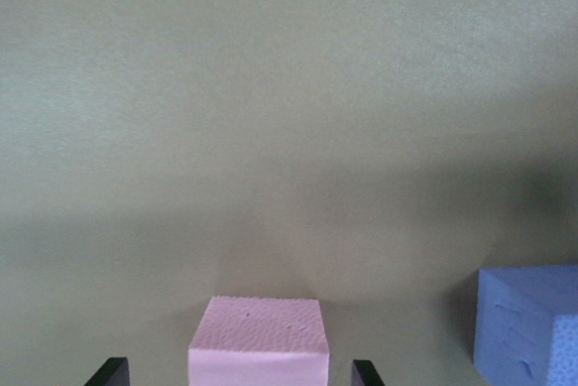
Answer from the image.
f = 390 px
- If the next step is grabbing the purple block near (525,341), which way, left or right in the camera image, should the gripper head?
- Right
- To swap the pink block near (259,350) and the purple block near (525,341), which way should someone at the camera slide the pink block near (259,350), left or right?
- Right
